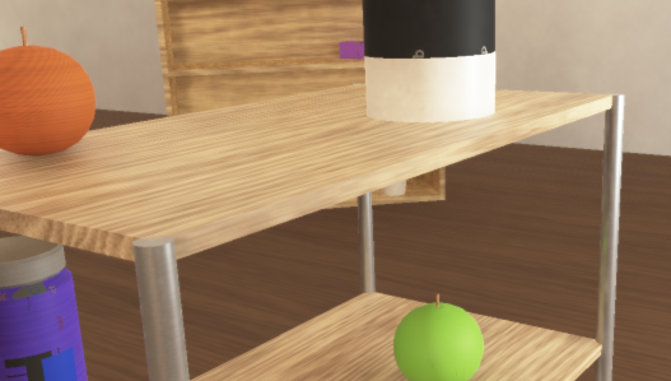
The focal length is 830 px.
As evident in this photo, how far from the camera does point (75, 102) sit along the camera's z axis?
0.456 meters

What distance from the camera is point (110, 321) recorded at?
1370 millimetres

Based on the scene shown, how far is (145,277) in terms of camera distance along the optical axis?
0.290m

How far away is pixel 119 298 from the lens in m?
1.475

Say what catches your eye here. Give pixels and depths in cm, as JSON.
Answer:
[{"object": "jar", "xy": [27, 372], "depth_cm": 46.3}]

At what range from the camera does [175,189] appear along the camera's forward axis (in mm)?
374

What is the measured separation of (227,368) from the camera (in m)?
0.666

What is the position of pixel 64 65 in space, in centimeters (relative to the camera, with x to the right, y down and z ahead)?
(-14.3, -6.6, 45.7)

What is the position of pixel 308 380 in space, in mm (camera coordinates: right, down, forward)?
(-21, 146, 637)

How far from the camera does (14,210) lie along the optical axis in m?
0.348

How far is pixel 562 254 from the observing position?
158.7 centimetres
